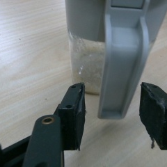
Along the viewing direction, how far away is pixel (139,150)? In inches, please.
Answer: 4.9 inches
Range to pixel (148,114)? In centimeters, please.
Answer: 8.4 centimeters
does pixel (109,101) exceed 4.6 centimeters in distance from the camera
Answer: Yes
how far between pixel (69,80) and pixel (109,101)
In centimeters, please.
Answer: 7.3 centimeters
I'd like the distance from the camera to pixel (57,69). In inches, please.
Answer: 7.1 inches
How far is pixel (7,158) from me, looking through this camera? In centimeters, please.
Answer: 6.4 centimeters
